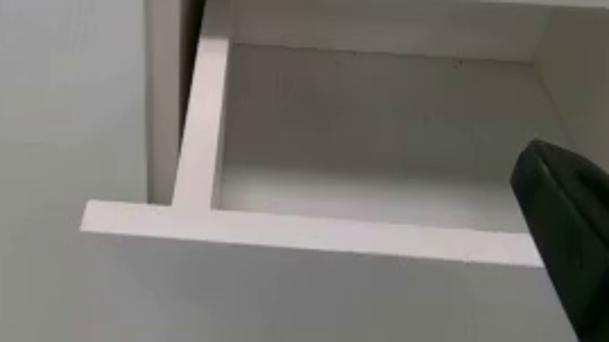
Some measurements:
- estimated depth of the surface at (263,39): 70.0 cm
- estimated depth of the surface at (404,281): 28.8 cm
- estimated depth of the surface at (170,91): 45.7 cm
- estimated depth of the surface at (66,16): 42.1 cm
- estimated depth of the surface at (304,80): 66.5 cm
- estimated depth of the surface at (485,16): 70.2 cm
